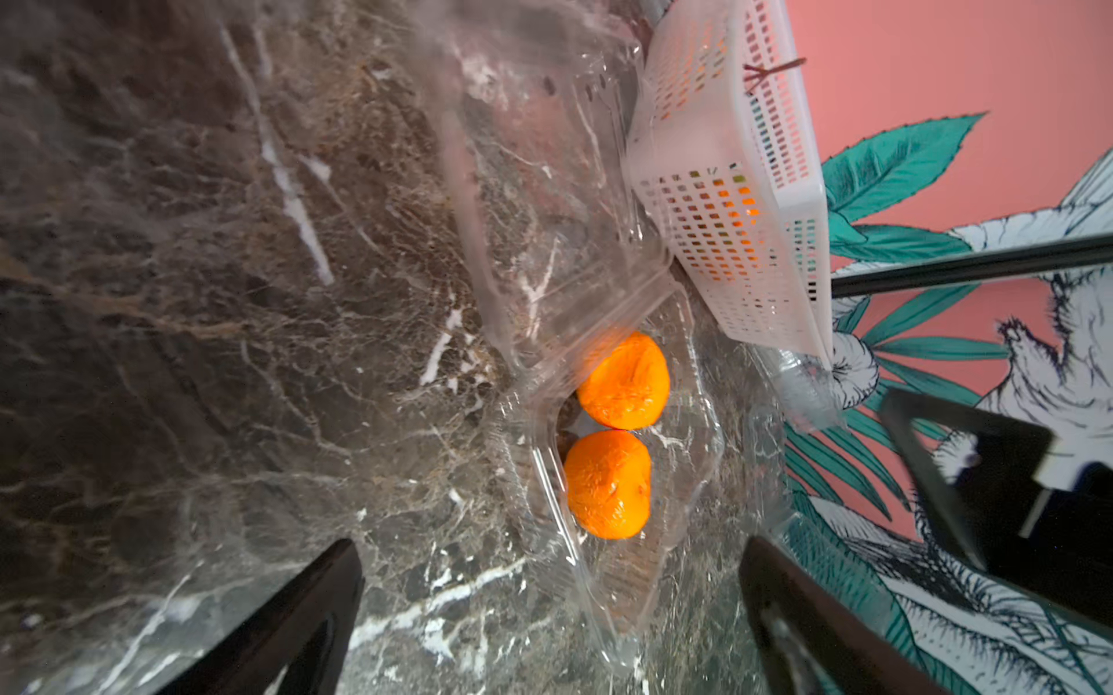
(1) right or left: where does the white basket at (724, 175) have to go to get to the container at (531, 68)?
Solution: Left
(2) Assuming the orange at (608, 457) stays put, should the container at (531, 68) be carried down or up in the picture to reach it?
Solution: Down
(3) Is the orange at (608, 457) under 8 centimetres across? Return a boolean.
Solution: True
